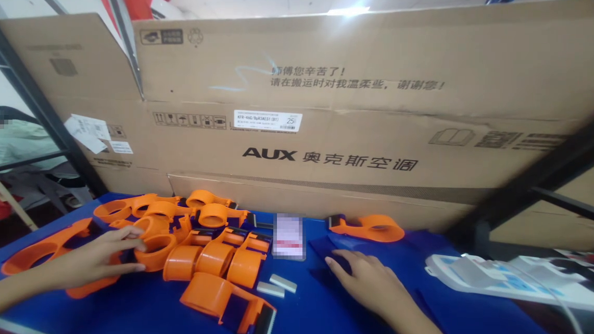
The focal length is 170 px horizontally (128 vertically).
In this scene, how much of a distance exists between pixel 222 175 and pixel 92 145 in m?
0.42

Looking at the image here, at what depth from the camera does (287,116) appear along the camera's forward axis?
0.36 meters

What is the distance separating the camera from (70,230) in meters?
0.27

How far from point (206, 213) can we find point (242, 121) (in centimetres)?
32.5

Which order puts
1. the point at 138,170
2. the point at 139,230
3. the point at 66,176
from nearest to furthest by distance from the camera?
the point at 139,230 → the point at 138,170 → the point at 66,176

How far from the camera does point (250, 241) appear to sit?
1.269ft

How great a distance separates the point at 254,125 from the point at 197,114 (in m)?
0.14

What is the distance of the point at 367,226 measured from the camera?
0.50 m

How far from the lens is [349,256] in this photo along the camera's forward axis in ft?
1.21

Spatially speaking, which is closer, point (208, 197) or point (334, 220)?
point (208, 197)

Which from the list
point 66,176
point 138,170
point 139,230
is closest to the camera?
point 139,230

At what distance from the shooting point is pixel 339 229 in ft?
1.64

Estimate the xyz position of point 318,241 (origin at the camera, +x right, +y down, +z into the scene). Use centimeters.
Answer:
(4.9, 25.2, 45.4)

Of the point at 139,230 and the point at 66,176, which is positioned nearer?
the point at 139,230

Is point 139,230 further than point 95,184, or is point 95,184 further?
point 95,184

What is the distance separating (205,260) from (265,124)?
38.2 cm

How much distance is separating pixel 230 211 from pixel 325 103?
1.379 ft

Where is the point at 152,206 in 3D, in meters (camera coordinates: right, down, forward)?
(-0.401, 0.150, 0.378)

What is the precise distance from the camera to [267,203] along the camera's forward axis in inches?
20.57

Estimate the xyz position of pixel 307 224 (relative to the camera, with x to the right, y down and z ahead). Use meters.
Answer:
(0.025, 0.220, 0.505)

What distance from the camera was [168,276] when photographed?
24.9 cm

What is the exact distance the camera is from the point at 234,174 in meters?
0.44

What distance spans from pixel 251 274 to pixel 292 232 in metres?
0.22
